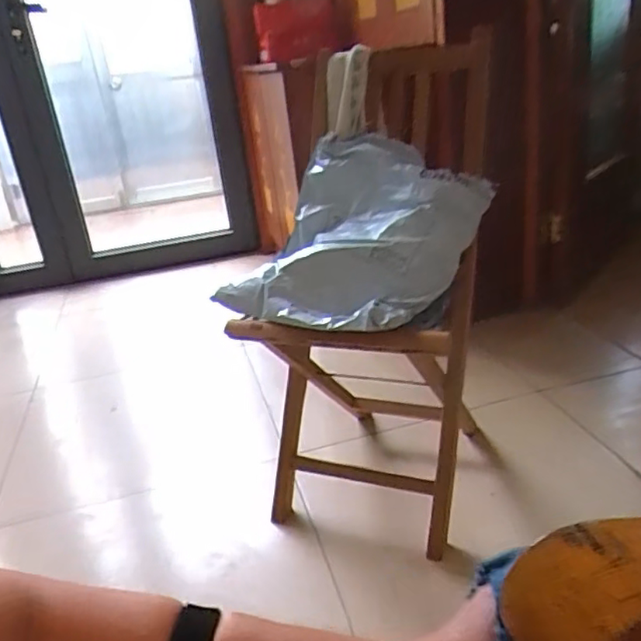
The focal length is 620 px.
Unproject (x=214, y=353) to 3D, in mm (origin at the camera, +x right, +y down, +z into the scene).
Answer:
(-377, 118, 2210)

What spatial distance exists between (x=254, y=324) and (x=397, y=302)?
22.6cm

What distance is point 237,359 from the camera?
2.19 m

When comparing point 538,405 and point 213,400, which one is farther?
point 213,400

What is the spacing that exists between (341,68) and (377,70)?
63mm

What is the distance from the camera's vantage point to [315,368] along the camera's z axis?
1098mm

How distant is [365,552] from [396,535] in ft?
0.23

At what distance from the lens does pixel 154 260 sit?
239.5 cm

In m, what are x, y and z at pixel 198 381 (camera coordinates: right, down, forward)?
(-0.434, 0.216, 2.203)

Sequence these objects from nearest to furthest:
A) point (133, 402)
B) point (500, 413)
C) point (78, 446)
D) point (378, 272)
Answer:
point (378, 272) → point (500, 413) → point (78, 446) → point (133, 402)

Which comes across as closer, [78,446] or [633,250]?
[78,446]

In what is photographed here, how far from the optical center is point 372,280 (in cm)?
90.7

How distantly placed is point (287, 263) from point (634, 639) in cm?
84.1

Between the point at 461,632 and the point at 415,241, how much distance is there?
684 millimetres

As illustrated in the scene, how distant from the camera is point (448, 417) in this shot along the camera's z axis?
977mm

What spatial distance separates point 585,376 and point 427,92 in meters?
0.72

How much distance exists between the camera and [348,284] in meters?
0.93

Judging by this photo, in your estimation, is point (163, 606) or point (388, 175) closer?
point (163, 606)

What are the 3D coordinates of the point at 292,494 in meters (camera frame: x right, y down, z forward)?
(-0.050, 0.305, 1.084)

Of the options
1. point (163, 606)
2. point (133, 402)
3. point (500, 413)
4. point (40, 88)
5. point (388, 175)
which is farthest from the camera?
point (133, 402)

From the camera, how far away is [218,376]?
86.88 inches

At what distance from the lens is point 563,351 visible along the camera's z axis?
4.756 feet

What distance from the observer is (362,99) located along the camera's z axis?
1095 millimetres
